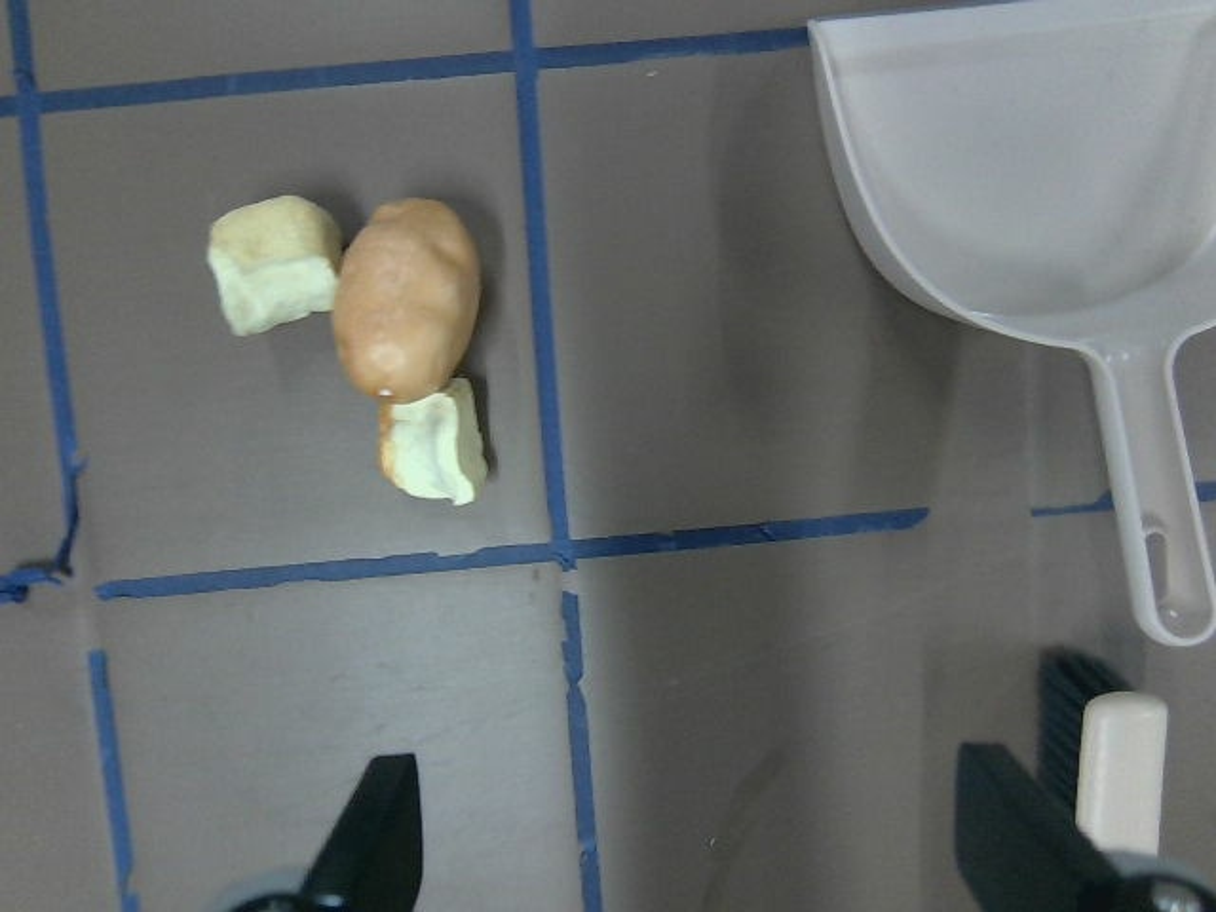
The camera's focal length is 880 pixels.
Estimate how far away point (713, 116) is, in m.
0.43
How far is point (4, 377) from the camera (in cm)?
43.3
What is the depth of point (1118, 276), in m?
0.43
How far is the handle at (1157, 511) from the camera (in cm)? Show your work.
True span ≈ 12.4 cm
Opposite edges: (1131, 349), (1179, 645)
Span in pixels = √((1179 - 1131)² + (645 - 349)²) = 300 px
Depth = focal length · true span / span in pixels = 880 · 12.4 / 300 = 36.4 cm
